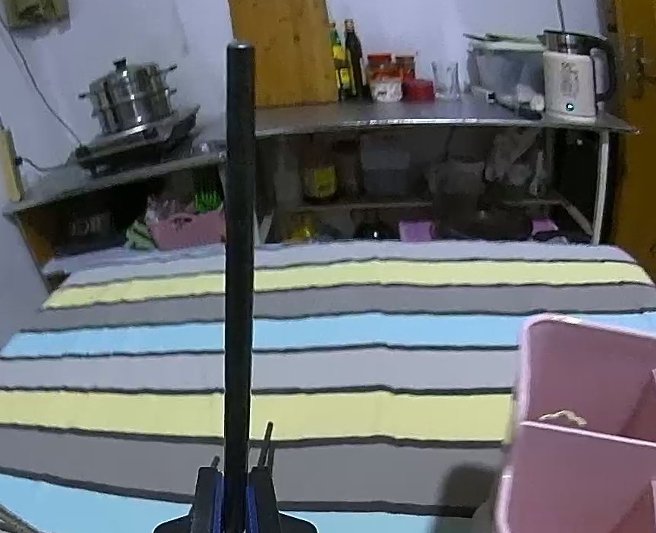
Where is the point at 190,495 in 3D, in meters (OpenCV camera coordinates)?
(-0.089, 0.152, 0.273)

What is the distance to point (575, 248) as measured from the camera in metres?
0.528

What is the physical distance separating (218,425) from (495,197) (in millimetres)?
1311

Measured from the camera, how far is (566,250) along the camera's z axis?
0.524m

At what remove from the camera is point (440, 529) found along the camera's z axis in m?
0.240

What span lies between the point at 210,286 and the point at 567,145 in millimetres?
1384

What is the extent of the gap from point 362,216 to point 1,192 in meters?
1.177

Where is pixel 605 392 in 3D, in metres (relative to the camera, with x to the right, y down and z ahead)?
(0.135, 0.050, 0.189)

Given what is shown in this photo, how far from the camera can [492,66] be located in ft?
4.187

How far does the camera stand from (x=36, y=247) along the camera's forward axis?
130.5 centimetres

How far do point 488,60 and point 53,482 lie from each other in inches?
57.76

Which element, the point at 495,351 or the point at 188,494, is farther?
the point at 495,351

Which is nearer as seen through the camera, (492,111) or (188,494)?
(188,494)

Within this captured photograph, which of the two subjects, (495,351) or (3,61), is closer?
(495,351)

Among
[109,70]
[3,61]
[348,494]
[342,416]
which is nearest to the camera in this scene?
[348,494]

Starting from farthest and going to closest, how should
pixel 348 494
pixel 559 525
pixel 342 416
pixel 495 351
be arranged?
pixel 495 351
pixel 342 416
pixel 348 494
pixel 559 525

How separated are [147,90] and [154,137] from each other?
19.6 centimetres

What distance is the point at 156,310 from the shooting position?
486 mm

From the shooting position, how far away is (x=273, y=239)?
1.515 m

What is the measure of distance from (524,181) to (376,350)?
1287 mm

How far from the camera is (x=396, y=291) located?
1.537 ft

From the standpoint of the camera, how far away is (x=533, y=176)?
144.3cm

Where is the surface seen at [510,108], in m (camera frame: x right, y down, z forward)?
(0.529, -0.461, 1.204)
